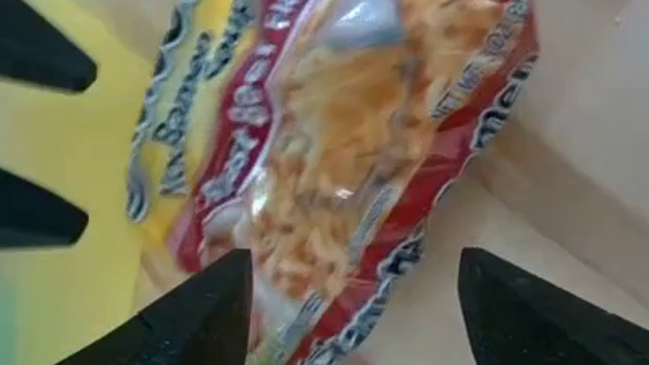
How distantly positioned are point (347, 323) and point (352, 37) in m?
0.070

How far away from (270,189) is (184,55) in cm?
4.8

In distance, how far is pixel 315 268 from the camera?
0.133m

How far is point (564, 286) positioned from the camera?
0.134 m

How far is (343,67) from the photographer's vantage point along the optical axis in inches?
4.76

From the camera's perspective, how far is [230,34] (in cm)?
14.0

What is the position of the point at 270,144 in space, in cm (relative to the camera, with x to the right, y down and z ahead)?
(-1.4, -1.0, 13.7)

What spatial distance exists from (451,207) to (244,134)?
0.204 feet

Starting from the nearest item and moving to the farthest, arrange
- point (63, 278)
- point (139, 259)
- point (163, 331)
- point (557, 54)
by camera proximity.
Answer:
point (163, 331)
point (557, 54)
point (139, 259)
point (63, 278)

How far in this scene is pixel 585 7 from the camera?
12.0 centimetres

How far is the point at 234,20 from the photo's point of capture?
5.47 inches

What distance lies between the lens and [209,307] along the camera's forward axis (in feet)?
0.257

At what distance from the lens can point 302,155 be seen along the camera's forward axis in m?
0.131

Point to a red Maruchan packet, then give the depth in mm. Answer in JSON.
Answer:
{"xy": [354, 126], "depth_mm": 122}

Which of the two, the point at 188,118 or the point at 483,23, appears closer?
the point at 483,23

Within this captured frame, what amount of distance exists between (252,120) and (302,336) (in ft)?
0.189

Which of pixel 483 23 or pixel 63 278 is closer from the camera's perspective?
pixel 483 23

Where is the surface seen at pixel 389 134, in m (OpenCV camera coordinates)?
(0.014, -0.011, 0.118)
